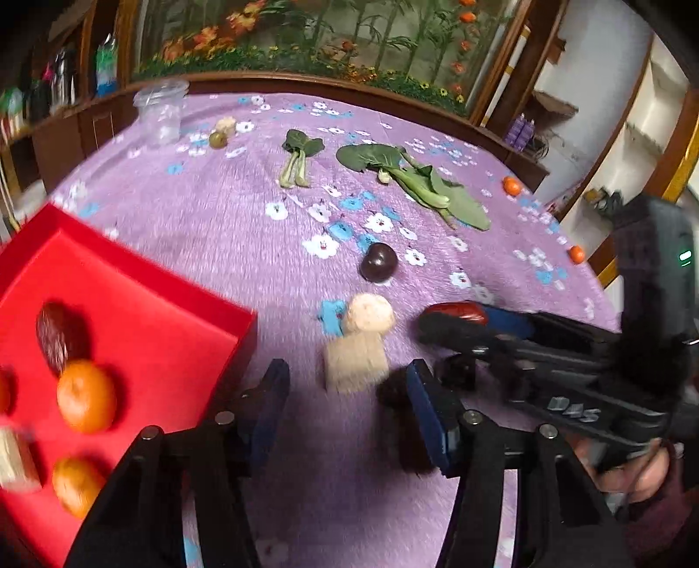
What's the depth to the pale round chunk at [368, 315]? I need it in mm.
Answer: About 156 mm.
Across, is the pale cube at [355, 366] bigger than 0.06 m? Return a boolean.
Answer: False
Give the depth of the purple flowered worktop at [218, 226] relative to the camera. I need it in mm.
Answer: About 191 mm.
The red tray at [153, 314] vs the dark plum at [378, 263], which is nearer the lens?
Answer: The red tray.
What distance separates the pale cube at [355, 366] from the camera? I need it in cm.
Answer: About 12 cm.
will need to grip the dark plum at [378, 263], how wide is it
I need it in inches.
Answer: About 1 in.
